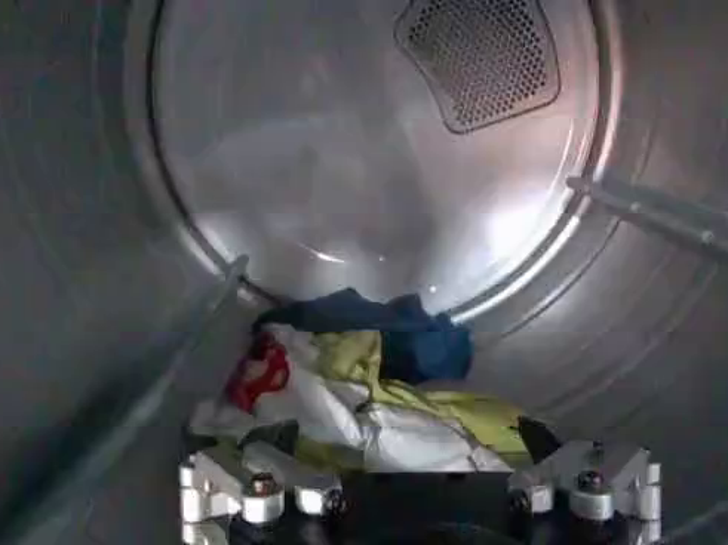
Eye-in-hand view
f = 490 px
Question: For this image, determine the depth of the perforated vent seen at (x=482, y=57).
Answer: 0.597 m.

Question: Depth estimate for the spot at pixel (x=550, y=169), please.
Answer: 0.612 m.

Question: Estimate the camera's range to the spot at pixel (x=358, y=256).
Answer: 0.698 m.

